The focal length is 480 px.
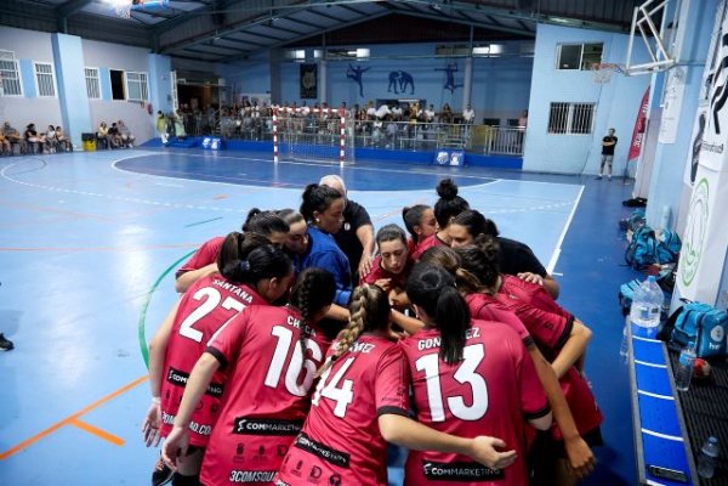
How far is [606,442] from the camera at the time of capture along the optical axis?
383cm

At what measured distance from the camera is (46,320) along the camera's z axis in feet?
19.2

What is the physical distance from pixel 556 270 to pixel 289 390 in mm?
6706

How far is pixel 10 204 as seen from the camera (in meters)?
12.3

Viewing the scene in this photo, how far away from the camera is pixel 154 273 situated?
24.5ft

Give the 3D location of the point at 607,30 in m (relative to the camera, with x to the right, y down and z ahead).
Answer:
(9.86, -8.59, 19.62)

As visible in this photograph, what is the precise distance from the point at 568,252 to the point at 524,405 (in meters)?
7.69

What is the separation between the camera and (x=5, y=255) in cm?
830

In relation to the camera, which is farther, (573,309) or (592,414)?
(573,309)

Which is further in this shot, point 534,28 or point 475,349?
point 534,28

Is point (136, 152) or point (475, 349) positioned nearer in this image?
point (475, 349)

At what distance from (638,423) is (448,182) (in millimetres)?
2516

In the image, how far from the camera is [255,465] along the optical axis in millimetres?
2248

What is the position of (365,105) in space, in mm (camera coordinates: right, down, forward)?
(118, -8936, 31406)

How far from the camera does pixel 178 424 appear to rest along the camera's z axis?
2307 millimetres

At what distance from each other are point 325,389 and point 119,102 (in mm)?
30664

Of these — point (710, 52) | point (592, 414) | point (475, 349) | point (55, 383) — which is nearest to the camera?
point (475, 349)

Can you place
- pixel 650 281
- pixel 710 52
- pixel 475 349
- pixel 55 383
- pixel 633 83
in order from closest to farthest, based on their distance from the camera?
pixel 475 349, pixel 55 383, pixel 650 281, pixel 710 52, pixel 633 83

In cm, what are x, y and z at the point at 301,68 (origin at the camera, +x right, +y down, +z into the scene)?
(-426, -1187, 3300)

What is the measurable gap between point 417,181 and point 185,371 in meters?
15.6

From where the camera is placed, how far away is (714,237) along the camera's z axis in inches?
187

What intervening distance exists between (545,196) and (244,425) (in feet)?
47.8

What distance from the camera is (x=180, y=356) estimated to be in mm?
2604
